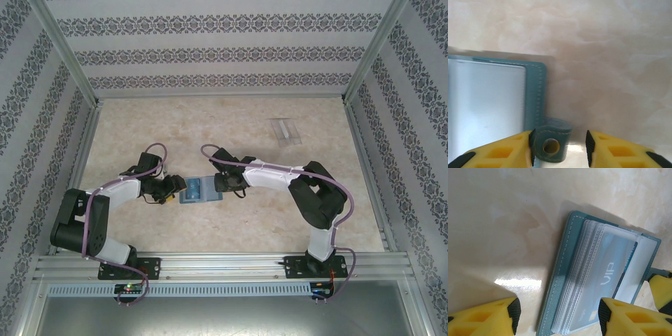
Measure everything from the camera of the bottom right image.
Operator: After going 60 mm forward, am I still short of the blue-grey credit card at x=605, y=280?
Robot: nope
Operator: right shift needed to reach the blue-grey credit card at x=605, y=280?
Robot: yep
